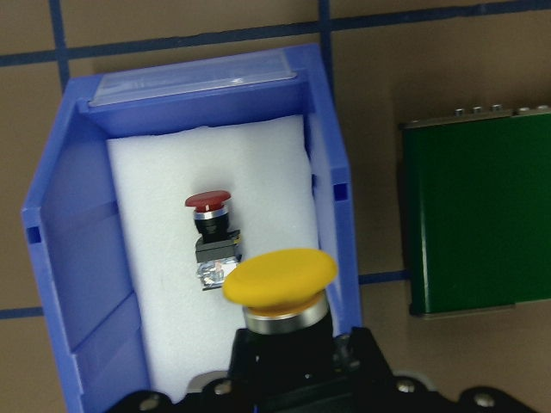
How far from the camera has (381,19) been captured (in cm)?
36.0

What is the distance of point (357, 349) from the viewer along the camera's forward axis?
0.136 meters

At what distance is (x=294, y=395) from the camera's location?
125 millimetres

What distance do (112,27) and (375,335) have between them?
1.267 feet

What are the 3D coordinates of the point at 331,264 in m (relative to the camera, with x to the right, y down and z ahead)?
(0.021, 0.022, 0.156)

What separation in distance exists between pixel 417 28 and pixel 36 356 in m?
0.490

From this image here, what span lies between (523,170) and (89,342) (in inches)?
13.77

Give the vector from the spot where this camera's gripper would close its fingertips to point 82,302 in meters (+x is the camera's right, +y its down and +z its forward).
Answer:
(-0.151, 0.009, 0.122)

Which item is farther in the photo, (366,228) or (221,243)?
(366,228)

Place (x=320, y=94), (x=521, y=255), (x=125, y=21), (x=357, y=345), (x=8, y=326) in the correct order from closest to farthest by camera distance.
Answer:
(x=357, y=345), (x=320, y=94), (x=521, y=255), (x=125, y=21), (x=8, y=326)

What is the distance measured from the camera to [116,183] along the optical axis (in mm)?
350

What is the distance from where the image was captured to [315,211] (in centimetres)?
35.4

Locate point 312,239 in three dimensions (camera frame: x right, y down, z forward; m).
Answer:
(0.032, 0.028, 0.358)

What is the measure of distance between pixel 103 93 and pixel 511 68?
0.357 meters

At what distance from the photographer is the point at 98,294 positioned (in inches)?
11.99

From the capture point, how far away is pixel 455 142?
0.308 m

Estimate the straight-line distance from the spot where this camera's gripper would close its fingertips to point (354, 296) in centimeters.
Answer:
10.0

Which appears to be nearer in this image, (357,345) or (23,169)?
(357,345)

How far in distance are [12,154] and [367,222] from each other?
34.3 cm

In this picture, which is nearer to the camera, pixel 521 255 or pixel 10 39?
pixel 521 255

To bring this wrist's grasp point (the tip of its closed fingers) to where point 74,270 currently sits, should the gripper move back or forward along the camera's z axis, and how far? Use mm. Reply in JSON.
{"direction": "forward", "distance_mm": 117}

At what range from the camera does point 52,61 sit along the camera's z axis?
14.26 inches

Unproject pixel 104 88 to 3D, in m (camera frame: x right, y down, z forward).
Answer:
(-0.135, -0.094, 0.311)

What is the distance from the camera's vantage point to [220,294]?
367mm

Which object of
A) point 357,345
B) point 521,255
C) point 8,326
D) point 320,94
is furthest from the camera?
point 8,326

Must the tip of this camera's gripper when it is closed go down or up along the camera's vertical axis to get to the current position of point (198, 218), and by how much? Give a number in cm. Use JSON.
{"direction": "up", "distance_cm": 4.9}

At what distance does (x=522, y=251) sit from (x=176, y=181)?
0.966ft
